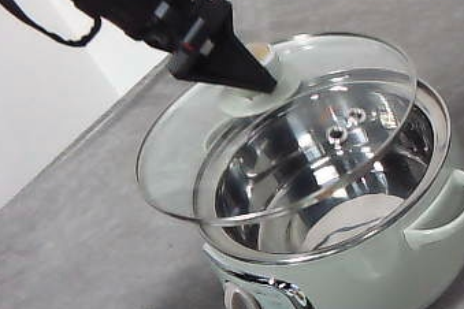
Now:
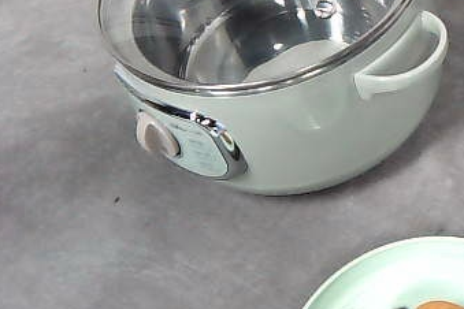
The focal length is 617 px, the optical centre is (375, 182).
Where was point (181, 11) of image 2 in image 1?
[248, 188]
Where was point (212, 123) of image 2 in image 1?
[288, 285]
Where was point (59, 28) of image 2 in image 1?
[146, 210]
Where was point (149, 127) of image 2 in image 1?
[235, 295]
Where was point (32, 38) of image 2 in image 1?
[123, 223]
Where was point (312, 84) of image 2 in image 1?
[369, 243]
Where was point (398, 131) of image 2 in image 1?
[448, 271]
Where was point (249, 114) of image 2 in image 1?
[318, 274]
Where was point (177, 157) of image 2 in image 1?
out of view
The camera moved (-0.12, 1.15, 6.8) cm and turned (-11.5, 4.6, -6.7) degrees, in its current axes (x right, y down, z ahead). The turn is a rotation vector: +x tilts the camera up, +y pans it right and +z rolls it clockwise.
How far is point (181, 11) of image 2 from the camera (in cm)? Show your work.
In image 1: (248, 188)
Lens distortion: small
Corrected for the turn = (248, 188) rotated by (11.5, -4.6, 6.7) degrees = (200, 43)
Shift in y = 43 - 11 = 32 px
Pixels from centre = 43 - 182 = -139 px
Depth = (focal length * move down - pixels from centre * move ahead) / shift = (617 * 1.15 - (-139) * 6.8) / 32 = (709.55 - (-945.2)) / 32 = 1654.75 / 32 = 51.7 cm
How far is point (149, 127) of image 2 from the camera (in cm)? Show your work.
In image 1: (235, 295)
Lens distortion: small
Corrected for the turn = (235, 295) rotated by (11.5, -4.6, 6.7) degrees = (179, 151)
Shift in x = 179 - 149 = 30 px
Pixels from centre = 179 - 375 = -196 px
Depth = (focal length * move right - pixels from centre * move ahead) / shift = (617 * (-0.12) - (-196) * 6.8) / 30 = (-74.04 - (-1332.8)) / 30 = 1258.76 / 30 = 42.0 cm
